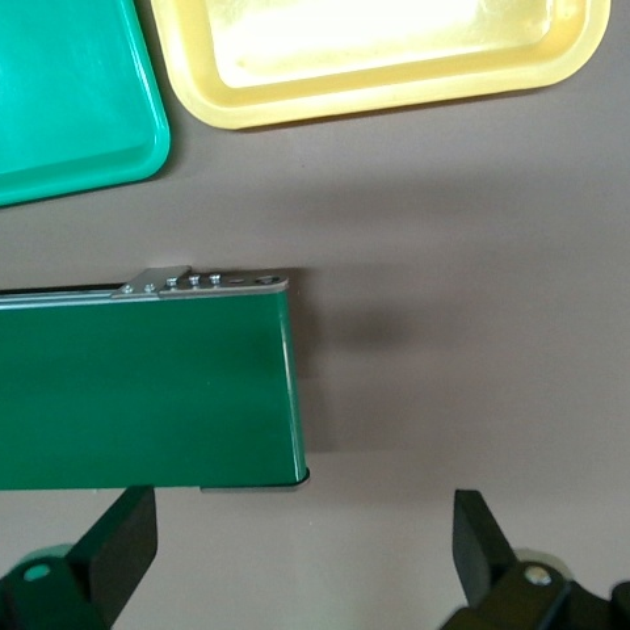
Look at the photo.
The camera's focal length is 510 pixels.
Which way must you shift to be aligned with the tray @ 251,62: left or right? Answer in a sentence. -> It's left for the tray @ 251,62.
If the gripper moves 40 centimetres in the direction it points, is it still short of the tray @ 251,62, or not? Return a boolean. -> false
The tray @ 251,62: how far above or below the gripper axis, as the wrist camera sees it in cm? Answer in a sentence. -> It's 20.7 centimetres up.
Before grasping the long dark green belt @ 154,379, does the gripper need to go left? Return a boolean. -> true
How far forward of the tool tip is the long dark green belt @ 154,379, along the tool axis in cm? Tell me briefly. -> 18.7 centimetres ahead.
